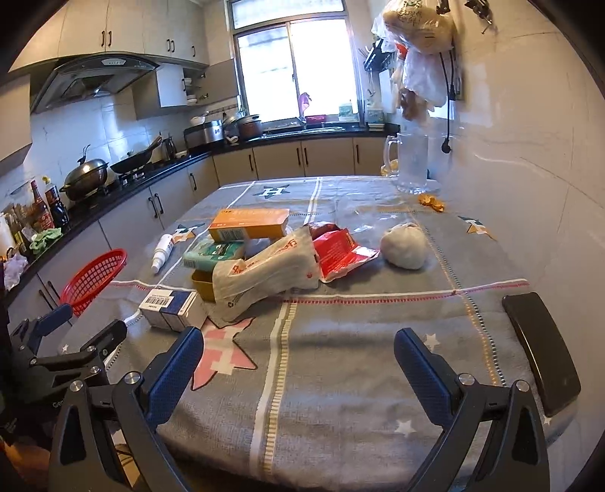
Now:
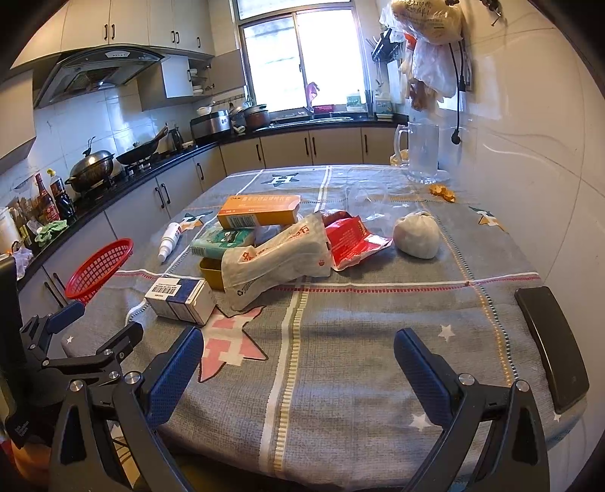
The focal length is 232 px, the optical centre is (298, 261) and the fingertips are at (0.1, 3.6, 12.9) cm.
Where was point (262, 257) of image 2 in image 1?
[252, 270]
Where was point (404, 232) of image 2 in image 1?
[391, 243]
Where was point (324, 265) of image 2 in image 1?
[312, 277]
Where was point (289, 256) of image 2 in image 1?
[278, 268]
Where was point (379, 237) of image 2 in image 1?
[367, 249]
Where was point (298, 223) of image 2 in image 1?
[287, 236]
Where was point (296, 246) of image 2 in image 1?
[284, 259]
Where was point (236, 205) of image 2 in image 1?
[227, 219]
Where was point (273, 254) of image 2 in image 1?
[263, 267]
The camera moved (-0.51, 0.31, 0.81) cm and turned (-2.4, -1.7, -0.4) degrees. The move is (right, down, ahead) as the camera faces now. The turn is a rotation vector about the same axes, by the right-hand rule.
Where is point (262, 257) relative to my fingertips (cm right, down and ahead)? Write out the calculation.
Match in image 1: (252, 270)
Lens distortion: small
Corrected for the turn = (252, 270) rotated by (2.4, 1.7, 0.4) degrees = (259, 260)
Disparity in x = 259 - 262 = -3 px, too small to triangulate
Depth ≈ 23.4 cm
Right of the camera = (x - centre x) · depth / focal length = (262 - 298) · 23.4 / 232 = -3.6 cm
Down from the camera = (y - centre y) · depth / focal length = (257 - 261) · 23.4 / 232 = -0.4 cm
Offset = (right, down, depth) - fingertips = (-3.6, -0.4, 23.4) - (0.1, 3.6, 12.9) = (-3.7, -4.0, 10.5) cm
Is that point where the fingertips would close? no
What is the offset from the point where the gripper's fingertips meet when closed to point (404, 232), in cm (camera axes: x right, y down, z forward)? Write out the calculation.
Match in image 1: (391, 243)
Lens distortion: small
Corrected for the turn = (391, 243) rotated by (2.4, 1.7, 0.4) degrees = (400, 234)
Disparity in x = 400 - 404 = -4 px, too small to triangulate
Depth ≈ 26.0 cm
Right of the camera ≈ 12.9 cm
Down from the camera ≈ -3.5 cm
Offset = (right, down, depth) - fingertips = (12.9, -3.5, 26.0) - (0.1, 3.6, 12.9) = (12.8, -7.1, 13.1) cm
Is that point where the fingertips would close? no
